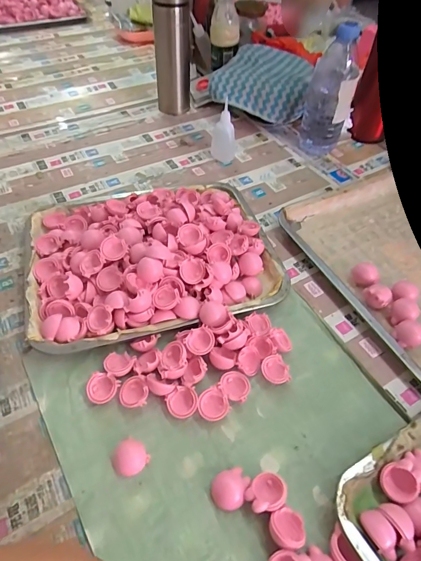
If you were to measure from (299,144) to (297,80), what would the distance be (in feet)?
0.346

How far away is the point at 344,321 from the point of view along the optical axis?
43.5 cm

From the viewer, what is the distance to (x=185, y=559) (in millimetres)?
284

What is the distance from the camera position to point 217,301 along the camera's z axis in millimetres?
404

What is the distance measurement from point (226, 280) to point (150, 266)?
3.56 inches

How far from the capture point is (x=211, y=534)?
0.967 ft

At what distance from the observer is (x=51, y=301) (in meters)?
0.399

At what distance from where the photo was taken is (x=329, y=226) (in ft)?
1.751

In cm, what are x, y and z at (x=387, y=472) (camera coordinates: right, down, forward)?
(14.8, 16.1, 30.8)

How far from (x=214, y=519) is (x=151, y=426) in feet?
0.310

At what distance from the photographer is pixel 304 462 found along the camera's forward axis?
333mm

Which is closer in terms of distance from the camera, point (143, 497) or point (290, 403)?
point (143, 497)

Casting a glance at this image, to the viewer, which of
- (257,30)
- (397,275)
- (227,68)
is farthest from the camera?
(257,30)

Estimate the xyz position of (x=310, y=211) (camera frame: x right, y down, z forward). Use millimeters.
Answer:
(147, -102, 542)

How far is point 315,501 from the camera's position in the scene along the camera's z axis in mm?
313

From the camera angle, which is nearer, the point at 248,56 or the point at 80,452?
the point at 80,452

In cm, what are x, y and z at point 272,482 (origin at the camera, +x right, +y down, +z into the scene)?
(5.3, 17.2, 31.3)

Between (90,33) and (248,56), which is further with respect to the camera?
(90,33)

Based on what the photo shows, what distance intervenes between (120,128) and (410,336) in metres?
0.603

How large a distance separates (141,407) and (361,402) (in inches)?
8.63

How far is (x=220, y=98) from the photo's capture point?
68.0cm

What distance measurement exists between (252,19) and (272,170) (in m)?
0.404

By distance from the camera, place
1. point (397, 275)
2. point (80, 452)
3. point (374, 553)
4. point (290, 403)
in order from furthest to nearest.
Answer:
point (397, 275) → point (290, 403) → point (80, 452) → point (374, 553)
